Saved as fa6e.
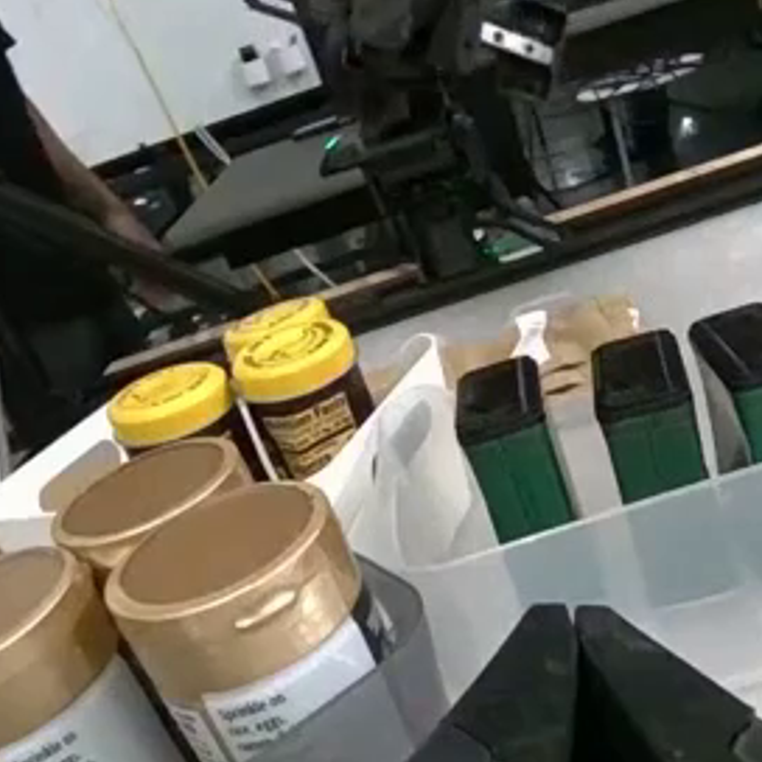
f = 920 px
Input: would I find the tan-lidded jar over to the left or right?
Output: Left
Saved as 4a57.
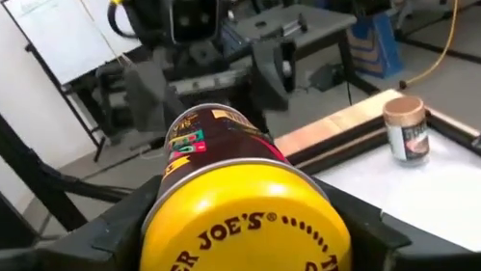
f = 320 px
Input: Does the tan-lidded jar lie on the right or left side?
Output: Right
